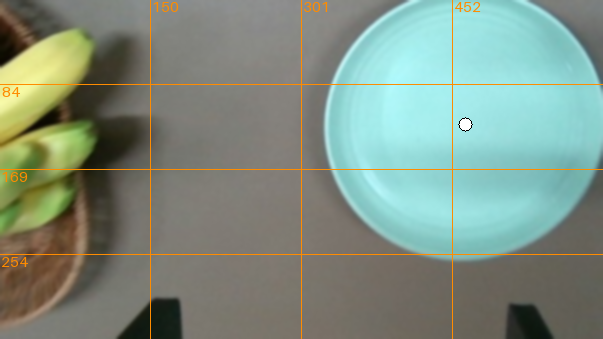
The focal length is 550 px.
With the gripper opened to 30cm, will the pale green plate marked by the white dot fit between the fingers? yes
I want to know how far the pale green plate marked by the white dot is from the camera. about 41.6cm
